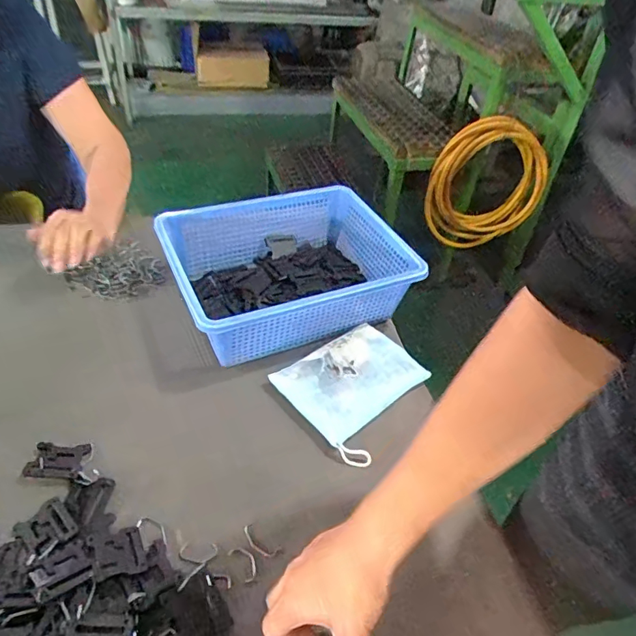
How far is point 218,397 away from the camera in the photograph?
586 millimetres

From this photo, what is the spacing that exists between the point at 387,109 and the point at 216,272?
5.467 feet

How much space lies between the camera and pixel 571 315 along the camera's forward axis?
0.991ft

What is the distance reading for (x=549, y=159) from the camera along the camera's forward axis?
1553 millimetres

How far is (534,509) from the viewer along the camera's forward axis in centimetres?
46.6

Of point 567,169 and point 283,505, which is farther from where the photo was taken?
point 567,169

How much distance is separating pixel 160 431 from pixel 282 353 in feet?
0.578

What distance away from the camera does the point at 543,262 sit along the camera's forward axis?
1837mm

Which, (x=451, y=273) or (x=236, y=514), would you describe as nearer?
(x=236, y=514)

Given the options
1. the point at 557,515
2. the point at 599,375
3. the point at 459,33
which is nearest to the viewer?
the point at 599,375

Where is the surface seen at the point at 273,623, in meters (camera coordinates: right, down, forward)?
(-0.031, 0.213, 0.339)

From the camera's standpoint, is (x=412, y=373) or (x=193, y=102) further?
(x=193, y=102)

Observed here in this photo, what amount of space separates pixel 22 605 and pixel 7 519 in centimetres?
10.2

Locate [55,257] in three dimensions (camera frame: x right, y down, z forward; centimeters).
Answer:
(-33.2, -7.7, 61.5)

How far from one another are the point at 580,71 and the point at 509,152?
127.6 centimetres

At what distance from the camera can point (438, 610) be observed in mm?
426

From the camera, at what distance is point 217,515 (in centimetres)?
47.0

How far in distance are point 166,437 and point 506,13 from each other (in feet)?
6.965

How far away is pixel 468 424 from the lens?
316 mm

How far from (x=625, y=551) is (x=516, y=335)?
205 mm

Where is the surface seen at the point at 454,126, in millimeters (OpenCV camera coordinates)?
(608, -854, 2165)

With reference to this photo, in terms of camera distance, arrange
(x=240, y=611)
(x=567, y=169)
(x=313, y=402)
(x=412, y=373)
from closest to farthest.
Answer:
(x=240, y=611) → (x=313, y=402) → (x=412, y=373) → (x=567, y=169)

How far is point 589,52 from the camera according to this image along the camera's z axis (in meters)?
1.385
